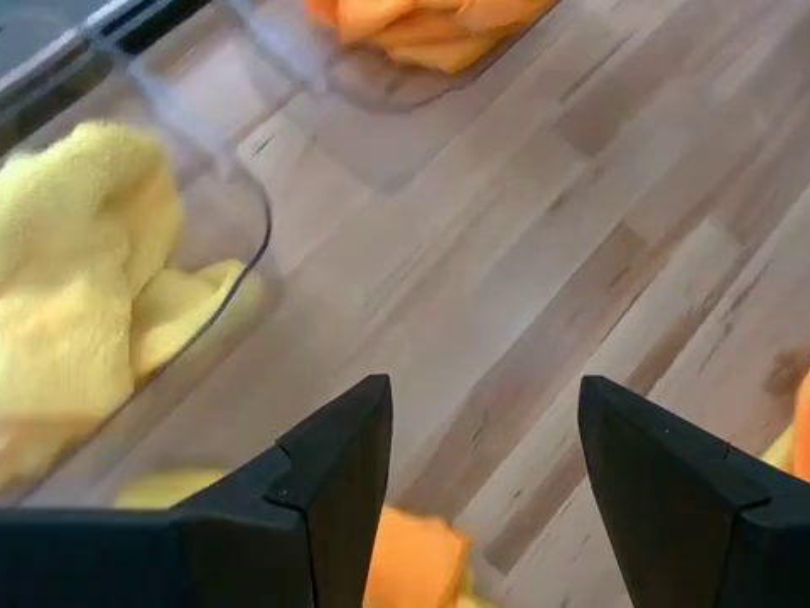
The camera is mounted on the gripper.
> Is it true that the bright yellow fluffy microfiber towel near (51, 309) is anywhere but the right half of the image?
yes
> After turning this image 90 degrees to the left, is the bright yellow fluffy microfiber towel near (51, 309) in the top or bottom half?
bottom
